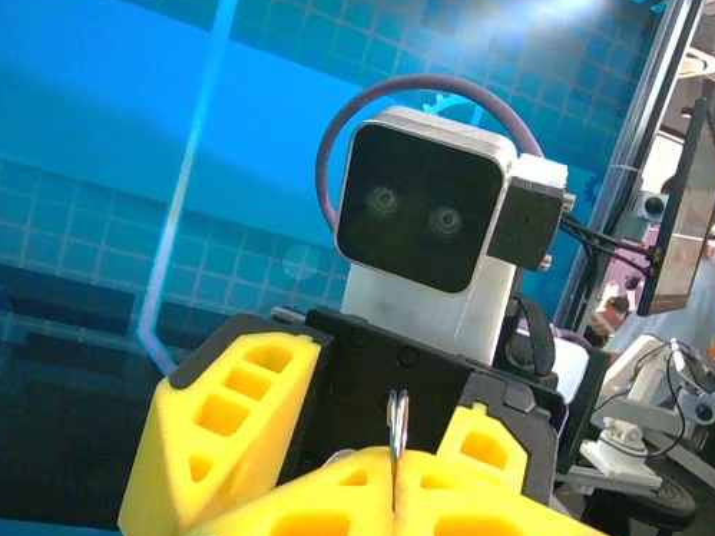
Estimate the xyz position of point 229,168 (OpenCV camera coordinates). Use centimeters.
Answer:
(-14.2, -11.1, 63.5)

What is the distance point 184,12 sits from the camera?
0.591m

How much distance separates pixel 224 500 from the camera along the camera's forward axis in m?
0.104

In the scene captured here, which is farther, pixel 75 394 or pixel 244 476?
pixel 75 394

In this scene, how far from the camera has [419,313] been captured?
0.174m

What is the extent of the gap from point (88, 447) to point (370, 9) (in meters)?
0.605

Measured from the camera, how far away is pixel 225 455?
10.7 centimetres

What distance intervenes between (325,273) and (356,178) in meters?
0.527

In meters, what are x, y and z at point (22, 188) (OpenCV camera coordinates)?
(-0.351, -0.083, 0.600)

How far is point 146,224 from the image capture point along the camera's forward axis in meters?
0.631

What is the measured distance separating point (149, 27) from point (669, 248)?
1.912ft

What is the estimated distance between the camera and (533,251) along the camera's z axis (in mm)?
152

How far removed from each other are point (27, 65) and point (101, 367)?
33.0 centimetres

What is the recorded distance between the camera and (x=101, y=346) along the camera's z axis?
64.9cm

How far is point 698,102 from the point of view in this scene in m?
0.543

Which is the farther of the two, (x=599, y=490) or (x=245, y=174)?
(x=599, y=490)

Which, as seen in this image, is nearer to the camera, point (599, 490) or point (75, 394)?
point (75, 394)

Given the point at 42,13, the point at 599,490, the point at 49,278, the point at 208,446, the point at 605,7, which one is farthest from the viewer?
the point at 599,490

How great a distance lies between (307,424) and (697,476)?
13.896ft

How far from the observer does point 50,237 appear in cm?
61.5

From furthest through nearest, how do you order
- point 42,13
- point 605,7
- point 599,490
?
point 599,490, point 605,7, point 42,13

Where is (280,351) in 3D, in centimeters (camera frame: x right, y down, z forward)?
(-2.0, 2.1, 14.3)

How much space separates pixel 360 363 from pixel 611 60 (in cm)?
68.7
